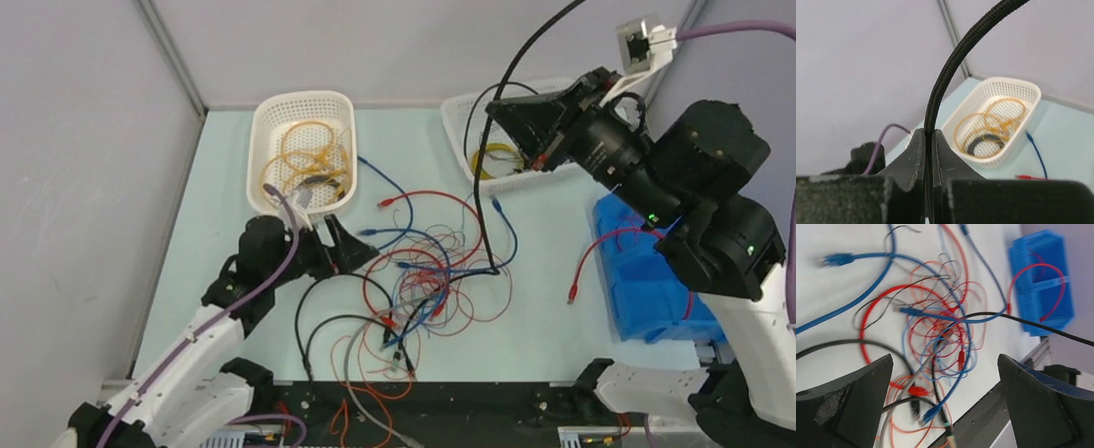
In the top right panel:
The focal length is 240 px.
The point at (867,64) or the point at (1073,169), farther from camera?

point at (867,64)

does the point at (962,72) sit further than 0.54 metres away from the lens

yep

How much distance lies between the point at (968,8) and the point at (981,117), point to point, in meters? Just the number.

0.401

Is the point at (968,8) at less than 2 metres from the camera?

yep

From where this photo was taken, how far away is the point at (880,3), in meters? Just the number.

0.774

For this image, determine the depth of the point at (863,117). Report lengths in meters. Just the number.

0.878

For this image, determine the depth of the point at (981,117). Report lengths in meters. Just the number.

0.910

